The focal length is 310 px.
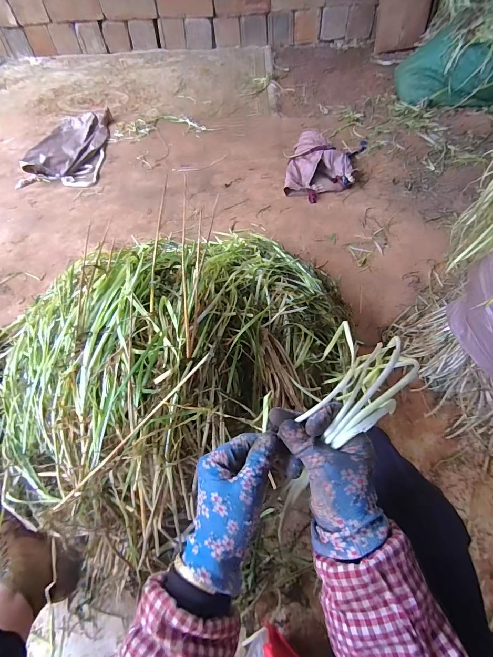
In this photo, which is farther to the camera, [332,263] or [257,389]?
[332,263]

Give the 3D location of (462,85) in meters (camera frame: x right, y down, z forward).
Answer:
(1.125, -1.261, 1.623)

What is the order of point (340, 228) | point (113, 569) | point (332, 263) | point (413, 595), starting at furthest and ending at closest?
point (340, 228), point (332, 263), point (113, 569), point (413, 595)

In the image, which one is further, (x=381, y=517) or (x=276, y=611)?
(x=276, y=611)

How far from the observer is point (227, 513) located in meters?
0.271

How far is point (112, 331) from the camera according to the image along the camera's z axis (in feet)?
1.700

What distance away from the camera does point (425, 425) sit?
0.766 metres

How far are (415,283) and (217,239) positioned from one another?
65.9cm

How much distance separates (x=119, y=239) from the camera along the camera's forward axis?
1160 millimetres

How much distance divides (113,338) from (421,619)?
1.618 feet

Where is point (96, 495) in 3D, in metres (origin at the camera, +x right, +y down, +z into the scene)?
(-0.232, 0.258, 0.483)

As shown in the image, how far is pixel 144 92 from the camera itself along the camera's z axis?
2.027 m

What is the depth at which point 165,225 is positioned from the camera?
47.07 inches

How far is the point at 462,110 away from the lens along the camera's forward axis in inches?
64.79

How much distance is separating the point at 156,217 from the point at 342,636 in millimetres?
1284

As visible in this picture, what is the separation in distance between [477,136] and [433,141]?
21.2 cm

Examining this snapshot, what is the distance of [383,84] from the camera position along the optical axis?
191.8 centimetres

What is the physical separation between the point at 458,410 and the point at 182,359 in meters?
0.698

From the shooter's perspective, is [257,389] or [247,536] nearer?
[247,536]

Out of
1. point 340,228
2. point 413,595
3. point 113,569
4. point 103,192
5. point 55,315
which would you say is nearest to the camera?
point 413,595

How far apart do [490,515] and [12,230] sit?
1746mm

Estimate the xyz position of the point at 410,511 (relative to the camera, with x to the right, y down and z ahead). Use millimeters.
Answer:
(185, 207, 354)

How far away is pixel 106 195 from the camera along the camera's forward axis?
1323 millimetres
